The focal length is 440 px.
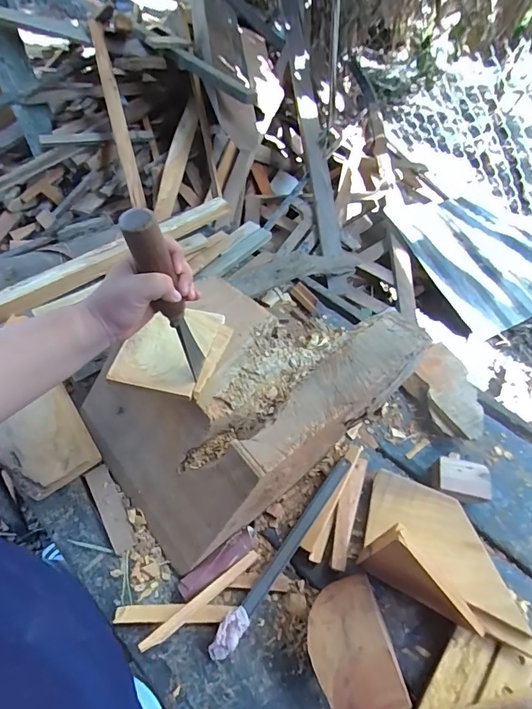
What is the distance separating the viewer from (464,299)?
1.58m

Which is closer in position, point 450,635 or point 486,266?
point 450,635

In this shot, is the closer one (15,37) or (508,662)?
(508,662)

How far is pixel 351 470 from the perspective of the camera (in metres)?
0.66

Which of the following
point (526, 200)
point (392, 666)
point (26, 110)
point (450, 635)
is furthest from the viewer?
point (526, 200)

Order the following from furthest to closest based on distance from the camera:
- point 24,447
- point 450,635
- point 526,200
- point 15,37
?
1. point 526,200
2. point 15,37
3. point 24,447
4. point 450,635

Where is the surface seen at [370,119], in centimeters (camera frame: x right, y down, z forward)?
(42.7, -96.0, 178.0)

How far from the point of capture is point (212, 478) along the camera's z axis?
0.58 m

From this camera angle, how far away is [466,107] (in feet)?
6.58

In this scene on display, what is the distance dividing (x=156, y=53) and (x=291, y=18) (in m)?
0.56

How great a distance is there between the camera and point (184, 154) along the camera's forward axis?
1591mm

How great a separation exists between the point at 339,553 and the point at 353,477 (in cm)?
11.2

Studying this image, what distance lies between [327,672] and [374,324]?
451mm

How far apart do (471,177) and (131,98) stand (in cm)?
156.0

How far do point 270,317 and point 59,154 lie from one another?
4.427 ft

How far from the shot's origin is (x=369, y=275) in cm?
163.9

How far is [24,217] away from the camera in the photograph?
1.71m

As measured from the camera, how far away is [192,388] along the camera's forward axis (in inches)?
22.73

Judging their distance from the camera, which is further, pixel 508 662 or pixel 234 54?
pixel 234 54

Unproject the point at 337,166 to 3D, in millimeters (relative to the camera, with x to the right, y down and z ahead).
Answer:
(317, -830, 1930)

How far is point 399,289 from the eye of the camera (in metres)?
1.64

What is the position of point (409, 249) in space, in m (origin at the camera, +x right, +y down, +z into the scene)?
(0.538, -0.395, 1.634)

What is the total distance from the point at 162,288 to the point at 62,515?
1.427 ft
